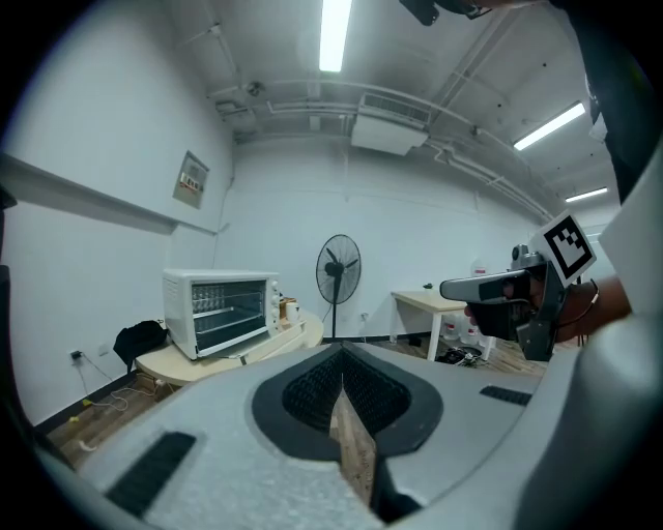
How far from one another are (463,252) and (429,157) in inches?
69.17

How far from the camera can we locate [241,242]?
193.8cm

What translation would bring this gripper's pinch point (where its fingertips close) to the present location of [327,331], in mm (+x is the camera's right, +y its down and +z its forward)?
(-119, 870, 1950)

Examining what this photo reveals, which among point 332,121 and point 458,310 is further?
point 332,121

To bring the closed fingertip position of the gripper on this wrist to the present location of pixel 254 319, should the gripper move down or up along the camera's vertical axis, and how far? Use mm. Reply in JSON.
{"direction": "down", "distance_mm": 178}

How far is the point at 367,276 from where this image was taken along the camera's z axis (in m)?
2.11

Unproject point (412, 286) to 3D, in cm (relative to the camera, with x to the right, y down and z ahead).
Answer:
(113.2, 31.5, 216.7)

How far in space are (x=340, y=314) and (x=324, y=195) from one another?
1.65 m

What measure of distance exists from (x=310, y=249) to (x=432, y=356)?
6.001 ft

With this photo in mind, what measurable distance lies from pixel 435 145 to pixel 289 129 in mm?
2182

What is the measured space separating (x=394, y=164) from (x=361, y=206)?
961 mm

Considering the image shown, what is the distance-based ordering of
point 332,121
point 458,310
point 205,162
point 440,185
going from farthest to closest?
1. point 440,185
2. point 332,121
3. point 205,162
4. point 458,310

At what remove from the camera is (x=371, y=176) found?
2.12 metres

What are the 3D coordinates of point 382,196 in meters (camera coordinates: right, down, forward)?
(0.682, -1.005, 2.130)

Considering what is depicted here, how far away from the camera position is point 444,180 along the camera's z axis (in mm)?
2235

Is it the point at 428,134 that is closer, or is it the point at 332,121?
the point at 428,134

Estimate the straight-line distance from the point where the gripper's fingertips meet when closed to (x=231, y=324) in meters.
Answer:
0.57

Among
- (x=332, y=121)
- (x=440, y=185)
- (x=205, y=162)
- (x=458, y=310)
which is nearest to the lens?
(x=458, y=310)

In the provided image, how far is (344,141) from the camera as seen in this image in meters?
2.07

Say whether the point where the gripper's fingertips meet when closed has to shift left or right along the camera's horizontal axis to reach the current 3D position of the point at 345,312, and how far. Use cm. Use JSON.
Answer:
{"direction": "right", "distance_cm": 12.2}

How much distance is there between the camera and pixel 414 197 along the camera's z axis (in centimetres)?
217.6

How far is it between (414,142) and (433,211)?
1.09m

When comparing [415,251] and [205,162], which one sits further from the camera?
[415,251]

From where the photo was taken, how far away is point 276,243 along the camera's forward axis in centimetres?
199.2

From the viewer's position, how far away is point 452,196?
2.25 metres

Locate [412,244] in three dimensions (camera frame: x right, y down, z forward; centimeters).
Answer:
(113.1, -29.7, 216.7)

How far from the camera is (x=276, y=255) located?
1.99m
